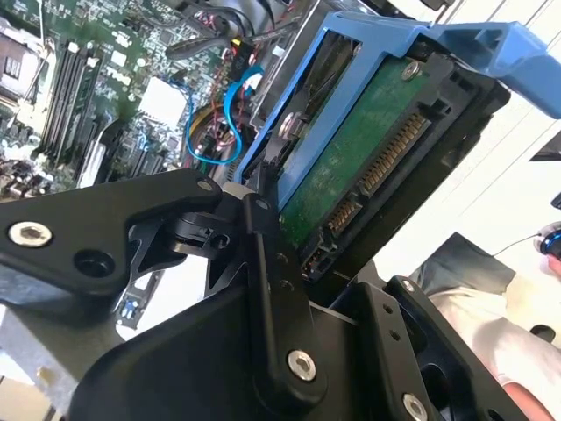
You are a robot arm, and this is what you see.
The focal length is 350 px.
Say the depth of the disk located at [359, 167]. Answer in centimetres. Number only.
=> 10.4
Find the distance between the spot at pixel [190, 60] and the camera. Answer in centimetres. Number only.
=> 37.9
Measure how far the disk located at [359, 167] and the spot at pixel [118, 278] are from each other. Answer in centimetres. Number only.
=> 7.1
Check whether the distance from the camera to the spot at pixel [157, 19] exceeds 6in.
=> yep
